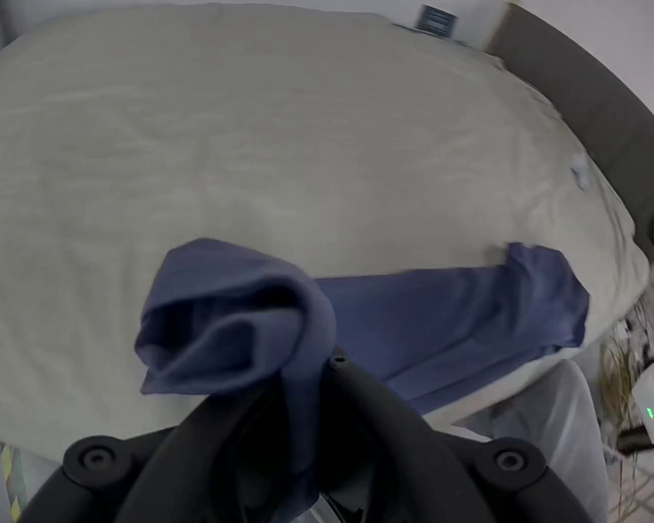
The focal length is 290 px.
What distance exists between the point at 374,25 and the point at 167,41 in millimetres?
712

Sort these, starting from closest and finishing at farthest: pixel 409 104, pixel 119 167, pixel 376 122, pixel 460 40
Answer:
pixel 119 167 → pixel 376 122 → pixel 409 104 → pixel 460 40

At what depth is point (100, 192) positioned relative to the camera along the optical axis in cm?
26.6

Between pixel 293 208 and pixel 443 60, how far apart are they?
2.651 ft

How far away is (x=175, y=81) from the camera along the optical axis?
0.382 metres

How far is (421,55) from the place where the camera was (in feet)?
2.245

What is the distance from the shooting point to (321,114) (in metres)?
0.421

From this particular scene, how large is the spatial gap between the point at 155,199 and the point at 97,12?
1.032 m

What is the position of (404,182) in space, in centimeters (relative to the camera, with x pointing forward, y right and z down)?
(39.8, 11.4, -11.3)

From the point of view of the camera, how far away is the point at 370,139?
0.421 m

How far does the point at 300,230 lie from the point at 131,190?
0.210m

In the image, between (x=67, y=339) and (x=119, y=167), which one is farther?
(x=119, y=167)

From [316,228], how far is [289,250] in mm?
43

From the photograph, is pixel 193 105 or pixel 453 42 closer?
pixel 193 105

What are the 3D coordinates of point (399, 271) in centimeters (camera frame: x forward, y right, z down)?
(33.0, 8.5, 1.3)

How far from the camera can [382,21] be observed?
32.87 inches

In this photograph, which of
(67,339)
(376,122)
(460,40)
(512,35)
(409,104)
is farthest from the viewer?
(460,40)

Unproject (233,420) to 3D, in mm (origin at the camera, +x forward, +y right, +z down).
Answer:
(66, -23, 43)

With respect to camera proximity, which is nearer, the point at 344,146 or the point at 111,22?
the point at 344,146

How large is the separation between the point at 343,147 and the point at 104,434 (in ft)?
1.478

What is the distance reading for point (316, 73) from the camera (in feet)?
1.593

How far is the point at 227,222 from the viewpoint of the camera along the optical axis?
29.9 centimetres

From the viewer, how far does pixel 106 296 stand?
0.739 feet
